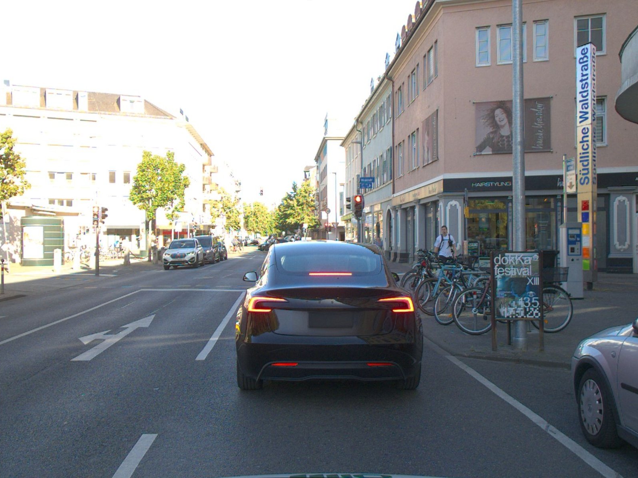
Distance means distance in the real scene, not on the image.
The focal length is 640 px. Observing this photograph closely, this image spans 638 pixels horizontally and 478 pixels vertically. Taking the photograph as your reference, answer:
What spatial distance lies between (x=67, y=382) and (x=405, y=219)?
31.8 metres

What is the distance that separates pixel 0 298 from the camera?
17505mm

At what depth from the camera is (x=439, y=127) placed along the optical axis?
28395 mm

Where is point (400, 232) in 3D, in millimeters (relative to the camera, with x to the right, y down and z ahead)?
(4769, -375, 37560)

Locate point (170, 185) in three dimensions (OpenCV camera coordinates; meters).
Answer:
(-10.24, -3.55, 44.19)

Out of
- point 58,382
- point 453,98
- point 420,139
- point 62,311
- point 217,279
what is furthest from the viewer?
point 420,139

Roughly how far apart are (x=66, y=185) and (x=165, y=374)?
77.7 m

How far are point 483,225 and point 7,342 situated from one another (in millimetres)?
26744

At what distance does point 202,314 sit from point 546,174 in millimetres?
18165

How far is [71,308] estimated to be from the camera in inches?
579

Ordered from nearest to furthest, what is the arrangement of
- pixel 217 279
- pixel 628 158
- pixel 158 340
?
1. pixel 158 340
2. pixel 217 279
3. pixel 628 158

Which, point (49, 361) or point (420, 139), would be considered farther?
point (420, 139)

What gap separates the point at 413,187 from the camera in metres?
33.6

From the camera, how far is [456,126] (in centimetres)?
2739

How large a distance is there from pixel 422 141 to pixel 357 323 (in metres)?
26.9

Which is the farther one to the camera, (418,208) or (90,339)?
(418,208)

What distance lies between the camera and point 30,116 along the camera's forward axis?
76477mm

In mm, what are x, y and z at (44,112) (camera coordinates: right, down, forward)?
(-33176, -14545, 77276)

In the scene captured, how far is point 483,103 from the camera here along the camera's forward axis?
2690 cm

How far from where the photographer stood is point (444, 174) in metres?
27.4

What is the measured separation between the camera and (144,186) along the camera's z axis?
4380 centimetres

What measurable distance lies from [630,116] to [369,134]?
3884 cm

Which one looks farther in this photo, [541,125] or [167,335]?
[541,125]
